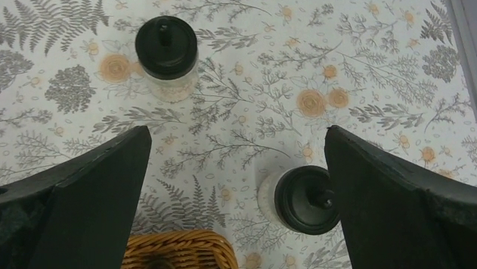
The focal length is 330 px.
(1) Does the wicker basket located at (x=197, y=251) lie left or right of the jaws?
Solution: Left.
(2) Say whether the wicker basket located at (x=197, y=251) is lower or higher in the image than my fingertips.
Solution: Lower.
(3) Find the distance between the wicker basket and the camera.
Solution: Approximately 13 inches.
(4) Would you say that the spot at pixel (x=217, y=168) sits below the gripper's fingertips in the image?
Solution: Yes.
